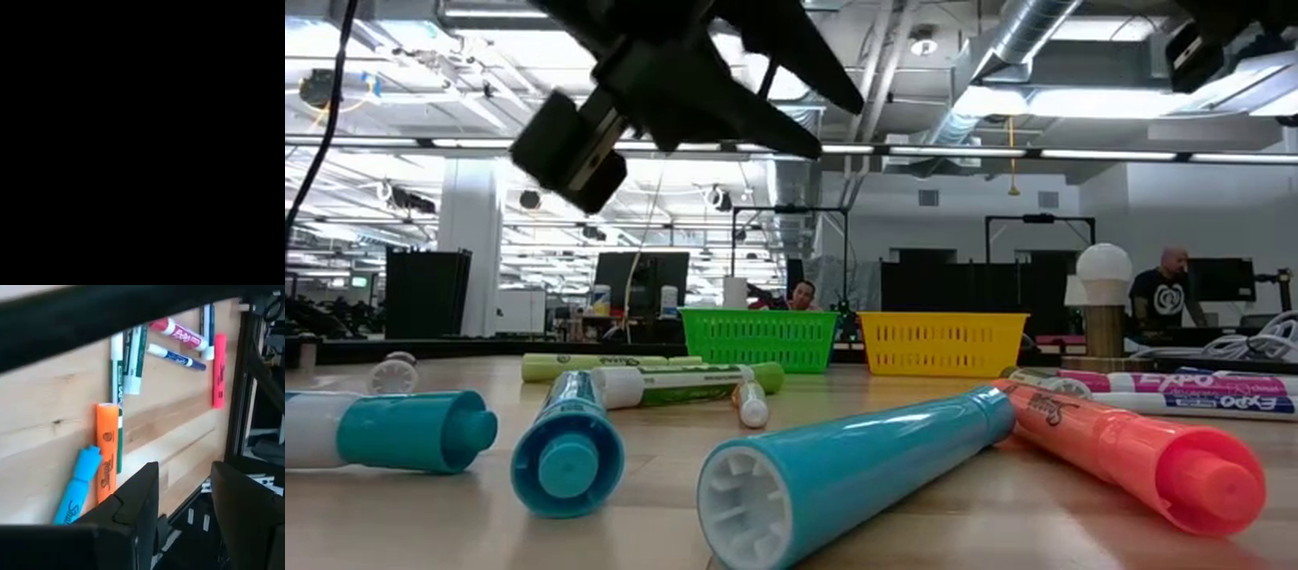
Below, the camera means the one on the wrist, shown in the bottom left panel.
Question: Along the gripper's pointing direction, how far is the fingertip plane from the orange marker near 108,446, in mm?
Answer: 107 mm

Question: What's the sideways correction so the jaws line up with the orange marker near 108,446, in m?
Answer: left 0.06 m

